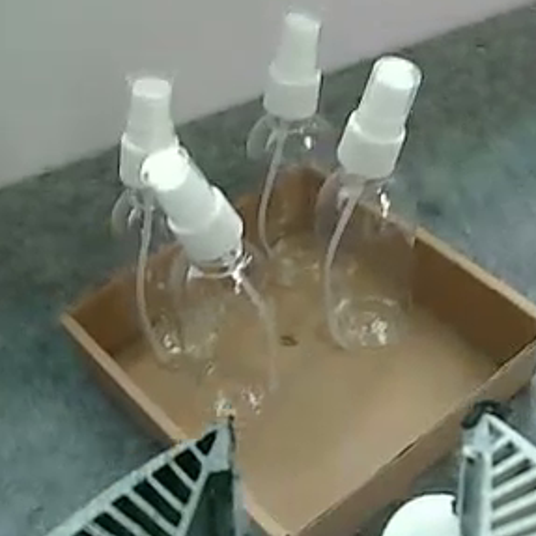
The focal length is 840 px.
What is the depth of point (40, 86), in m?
0.470
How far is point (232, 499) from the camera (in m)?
0.128
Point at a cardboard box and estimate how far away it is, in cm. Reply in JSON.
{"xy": [359, 421], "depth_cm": 37.4}
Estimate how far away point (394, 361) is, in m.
0.392
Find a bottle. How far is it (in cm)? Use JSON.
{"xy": [363, 206], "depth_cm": 33.9}
